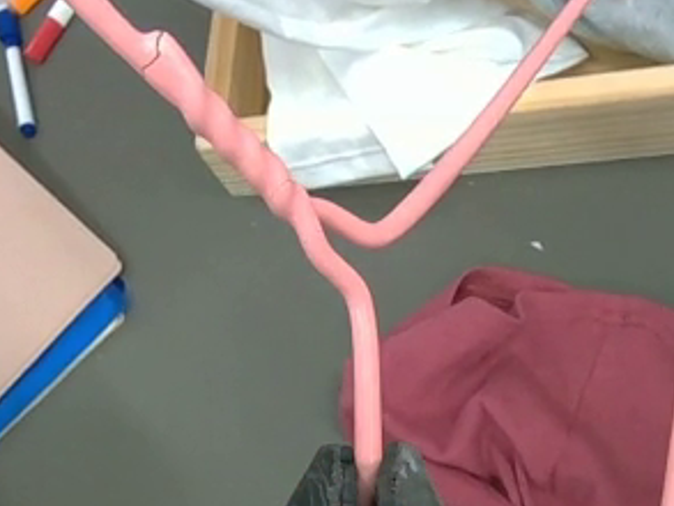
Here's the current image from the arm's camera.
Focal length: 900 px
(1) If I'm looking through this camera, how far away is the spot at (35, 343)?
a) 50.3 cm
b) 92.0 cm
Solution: a) 50.3 cm
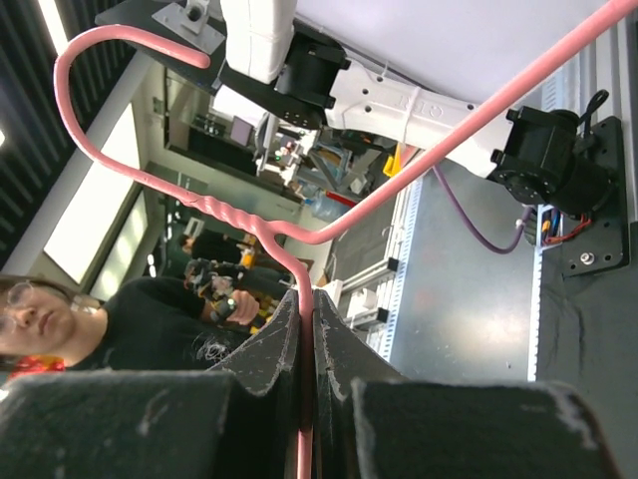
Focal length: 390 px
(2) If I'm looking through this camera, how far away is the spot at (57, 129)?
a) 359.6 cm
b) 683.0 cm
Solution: a) 359.6 cm
